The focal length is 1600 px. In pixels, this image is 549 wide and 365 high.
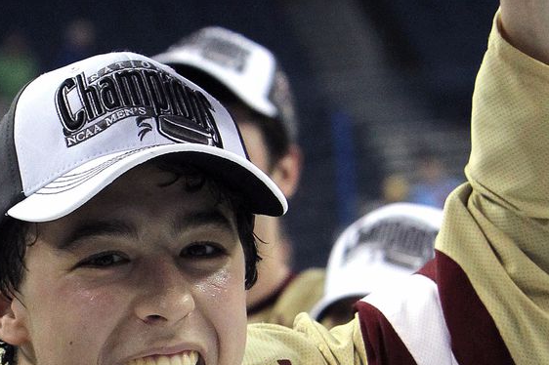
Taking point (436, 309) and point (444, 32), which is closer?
point (436, 309)

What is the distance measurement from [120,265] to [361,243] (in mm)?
1371

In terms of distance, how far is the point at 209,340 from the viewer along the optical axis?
1631 mm

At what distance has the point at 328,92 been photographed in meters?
13.8

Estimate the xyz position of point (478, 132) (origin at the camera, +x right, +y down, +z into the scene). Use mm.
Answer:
(236, -59, 1883)

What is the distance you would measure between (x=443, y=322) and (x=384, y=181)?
9.66m

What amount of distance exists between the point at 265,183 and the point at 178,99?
133 mm

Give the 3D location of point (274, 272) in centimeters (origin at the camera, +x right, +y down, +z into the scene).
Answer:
(0, 17, 306)

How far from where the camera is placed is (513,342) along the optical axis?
186 cm

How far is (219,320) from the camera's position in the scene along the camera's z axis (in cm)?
164

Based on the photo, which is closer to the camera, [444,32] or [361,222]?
[361,222]

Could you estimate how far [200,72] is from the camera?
311 centimetres

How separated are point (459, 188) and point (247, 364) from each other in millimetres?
329

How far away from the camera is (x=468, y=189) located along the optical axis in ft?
6.32

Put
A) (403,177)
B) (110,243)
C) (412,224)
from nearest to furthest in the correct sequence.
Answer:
(110,243), (412,224), (403,177)

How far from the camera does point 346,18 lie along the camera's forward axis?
597 inches

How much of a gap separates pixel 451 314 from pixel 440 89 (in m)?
11.8

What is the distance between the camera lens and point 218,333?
1.64 meters

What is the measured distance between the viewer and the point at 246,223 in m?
1.76

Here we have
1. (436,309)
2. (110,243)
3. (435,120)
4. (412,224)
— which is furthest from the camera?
(435,120)

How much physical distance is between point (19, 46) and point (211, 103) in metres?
10.3

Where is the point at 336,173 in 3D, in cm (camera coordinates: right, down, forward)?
(39, -6, 1020)

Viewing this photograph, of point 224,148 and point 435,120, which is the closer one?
point 224,148
